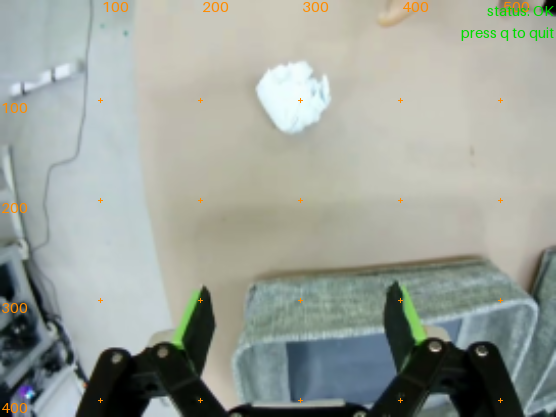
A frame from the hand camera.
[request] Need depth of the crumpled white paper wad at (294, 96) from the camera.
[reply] 22.9 cm
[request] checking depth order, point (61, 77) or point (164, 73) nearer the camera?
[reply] point (164, 73)
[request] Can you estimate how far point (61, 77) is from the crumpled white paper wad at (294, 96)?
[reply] 136.2 cm
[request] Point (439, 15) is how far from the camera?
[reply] 23.0 cm
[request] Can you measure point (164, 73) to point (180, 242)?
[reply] 16.4 cm
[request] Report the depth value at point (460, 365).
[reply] 8.6 cm
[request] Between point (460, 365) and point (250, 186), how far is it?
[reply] 22.9 cm
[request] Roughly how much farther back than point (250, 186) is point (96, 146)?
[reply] 87.3 cm
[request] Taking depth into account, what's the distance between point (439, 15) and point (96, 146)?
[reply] 131.8 cm
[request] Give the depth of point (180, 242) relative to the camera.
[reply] 30.0 cm
